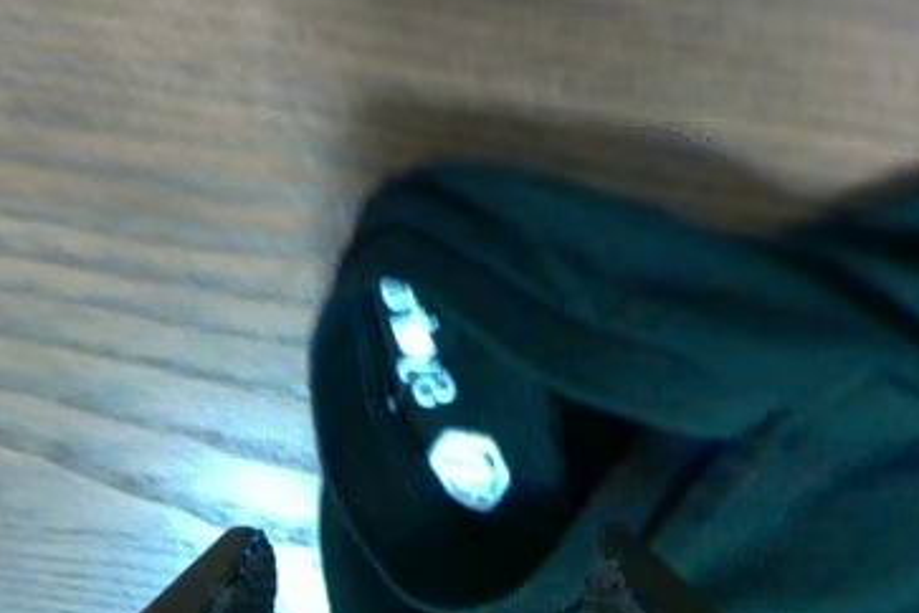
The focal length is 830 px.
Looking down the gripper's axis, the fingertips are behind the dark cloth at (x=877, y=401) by 8.0 centimetres.
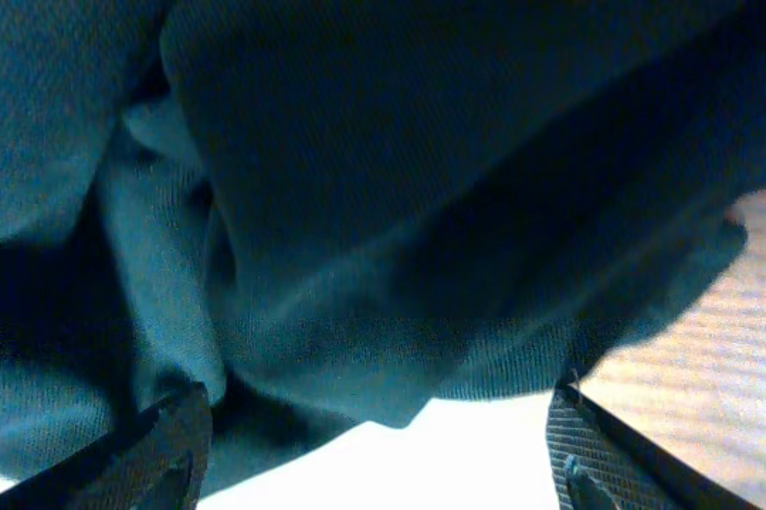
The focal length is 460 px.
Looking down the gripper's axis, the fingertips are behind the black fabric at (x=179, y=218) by 1.6 centimetres.
